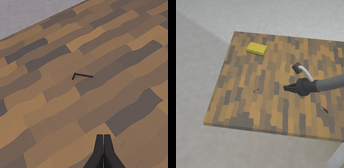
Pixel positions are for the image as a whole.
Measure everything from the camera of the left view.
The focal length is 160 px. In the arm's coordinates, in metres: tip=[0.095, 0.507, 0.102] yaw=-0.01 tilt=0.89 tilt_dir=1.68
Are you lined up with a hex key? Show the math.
Hex key: at (81, 75)
Going straight down, the gripper lands at: (110, 159)
Gap right in the picture: about -0.048 m
Gap up in the picture: about 0.136 m
Picture right, in the arm's axes = (cos(yaw), sin(yaw)) = (cos(-0.01), sin(-0.01)) = (1.000, -0.010)
Picture up, in the arm's axes = (-sin(yaw), cos(yaw)) = (0.010, 1.000)
Move = gap right * picture right + gap up * picture up = -0.048 * (1.000, -0.010) + 0.136 * (0.010, 1.000) = (-0.047, 0.136) m
Target = tip + move = (0.095, 0.507) + (-0.047, 0.136) = (0.048, 0.643) m
Distance to move = sqrt((-0.047)^2 + 0.136^2) = 0.144 m
Lined up (within 0.02 m)? 0.144 >= 0.02, so no
